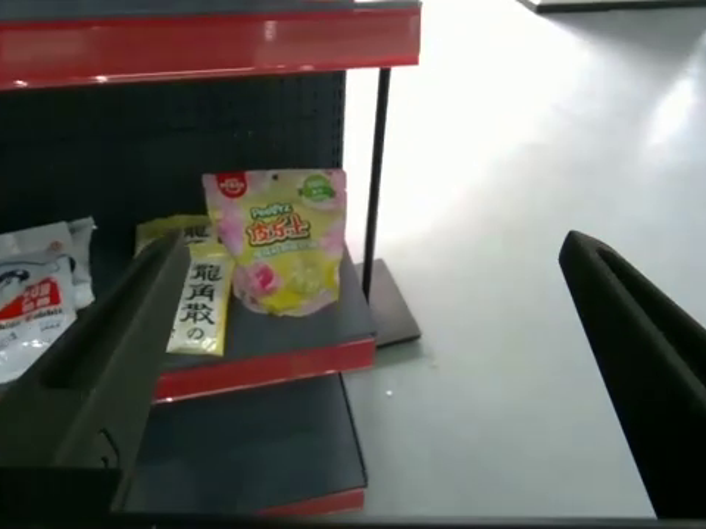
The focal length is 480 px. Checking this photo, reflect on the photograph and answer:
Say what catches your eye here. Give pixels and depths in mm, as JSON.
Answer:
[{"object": "pink-and-green bag", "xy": [275, 234], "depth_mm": 609}]

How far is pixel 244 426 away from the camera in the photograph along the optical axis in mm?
999

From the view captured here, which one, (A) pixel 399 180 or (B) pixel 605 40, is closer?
(A) pixel 399 180

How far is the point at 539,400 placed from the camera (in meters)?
1.209

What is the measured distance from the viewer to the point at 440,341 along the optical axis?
1290 mm

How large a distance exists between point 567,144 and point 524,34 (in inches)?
39.66

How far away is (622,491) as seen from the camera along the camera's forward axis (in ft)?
3.551

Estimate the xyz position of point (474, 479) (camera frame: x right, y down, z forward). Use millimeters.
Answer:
(265, 470, 1062)

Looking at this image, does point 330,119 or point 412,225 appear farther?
point 412,225

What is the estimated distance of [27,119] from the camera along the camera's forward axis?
65.0 cm

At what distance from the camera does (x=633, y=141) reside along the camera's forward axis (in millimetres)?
2047

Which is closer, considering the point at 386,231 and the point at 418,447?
the point at 418,447

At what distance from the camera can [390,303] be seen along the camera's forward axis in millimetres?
1326

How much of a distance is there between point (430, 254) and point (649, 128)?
1.326m

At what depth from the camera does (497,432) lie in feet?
3.736

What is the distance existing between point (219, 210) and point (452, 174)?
4.320 feet

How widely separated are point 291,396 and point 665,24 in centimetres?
320.8

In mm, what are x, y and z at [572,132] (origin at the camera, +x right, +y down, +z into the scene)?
(910, -543, 2034)
